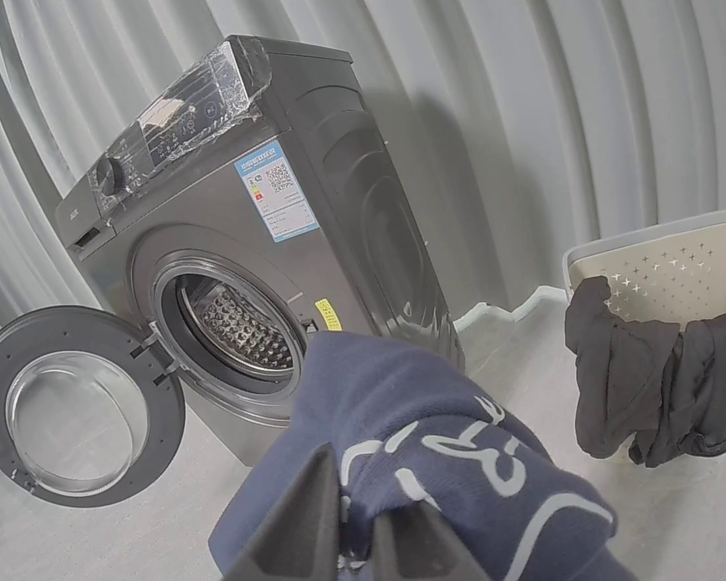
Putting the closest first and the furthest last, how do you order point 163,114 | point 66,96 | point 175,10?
point 163,114, point 175,10, point 66,96

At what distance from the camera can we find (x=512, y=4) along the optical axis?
58.5 cm

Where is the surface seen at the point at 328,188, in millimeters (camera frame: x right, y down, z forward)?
(-43, -128, 413)

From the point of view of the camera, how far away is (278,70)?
359 mm

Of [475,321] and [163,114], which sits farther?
[475,321]

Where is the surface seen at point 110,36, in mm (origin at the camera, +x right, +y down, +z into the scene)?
(-886, -886, 817)

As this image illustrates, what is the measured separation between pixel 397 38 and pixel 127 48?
89.1 cm

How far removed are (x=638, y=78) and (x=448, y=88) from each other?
489mm

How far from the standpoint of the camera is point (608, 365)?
381mm

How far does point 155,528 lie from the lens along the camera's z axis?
0.814 meters

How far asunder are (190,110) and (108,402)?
61.0cm

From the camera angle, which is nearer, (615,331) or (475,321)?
(615,331)

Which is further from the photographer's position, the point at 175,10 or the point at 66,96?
the point at 66,96

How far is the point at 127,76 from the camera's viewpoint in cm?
90.9

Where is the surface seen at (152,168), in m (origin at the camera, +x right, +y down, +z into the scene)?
(-0.289, -0.165, 0.400)

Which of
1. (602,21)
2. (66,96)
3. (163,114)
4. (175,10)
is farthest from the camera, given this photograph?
(66,96)

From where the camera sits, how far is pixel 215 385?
0.700m

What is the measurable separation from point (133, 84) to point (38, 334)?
3.125ft

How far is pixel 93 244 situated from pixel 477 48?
999 mm

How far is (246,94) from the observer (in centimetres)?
31.5

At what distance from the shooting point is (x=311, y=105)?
417mm

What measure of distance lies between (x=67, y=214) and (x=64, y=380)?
33.5cm

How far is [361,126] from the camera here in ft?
1.922
